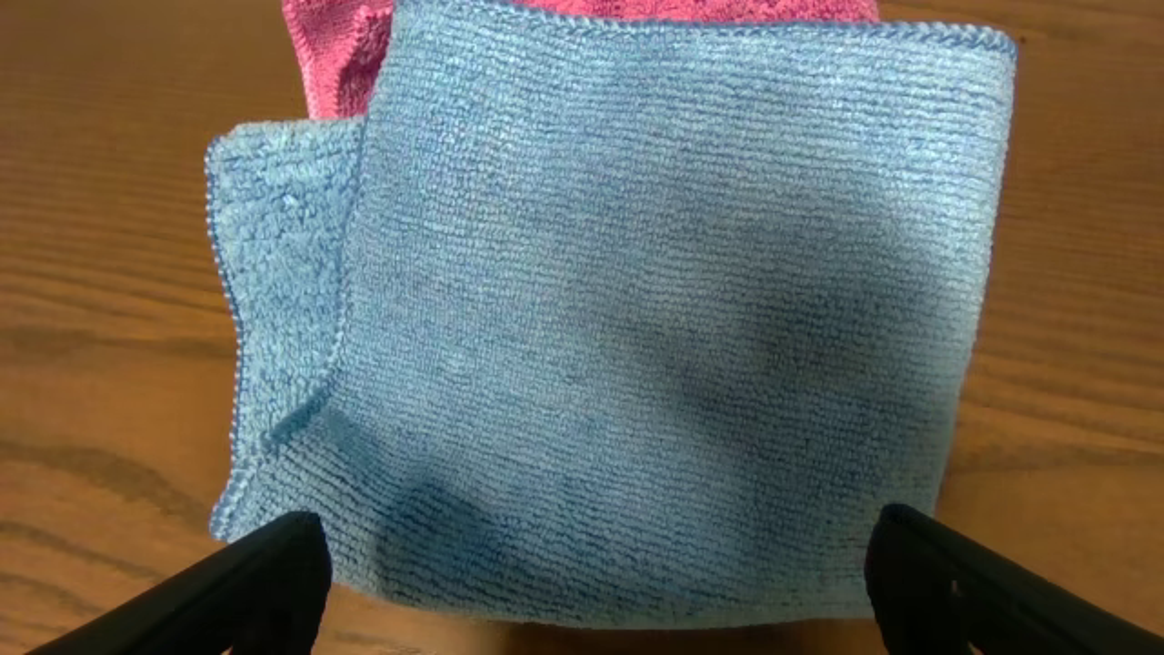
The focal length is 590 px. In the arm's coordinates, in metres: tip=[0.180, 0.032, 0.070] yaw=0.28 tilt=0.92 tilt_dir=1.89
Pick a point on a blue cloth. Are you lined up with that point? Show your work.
Blue cloth: at (604, 275)
Where the gripper would land if lowered straight down: (587, 558)
Offset right in the image ≈ 0.004 m
Offset up in the image ≈ 0.054 m
Image right, in the arm's axes = (cos(yaw), sin(yaw)) = (cos(0.28), sin(0.28)) = (0.961, 0.276)
Image up, in the arm's axes = (-sin(yaw), cos(yaw)) = (-0.276, 0.961)
Move = offset right · image right + offset up · image up = 0.004 · (0.961, 0.276) + 0.054 · (-0.276, 0.961) = (-0.011, 0.053) m
New position = tip + move = (0.180, 0.032) + (-0.011, 0.053) = (0.169, 0.085) m
Distance to move = √((-0.011)² + 0.053²) = 0.054 m
Lined up (within 0.02 m)? 0.054 ≥ 0.02, so no
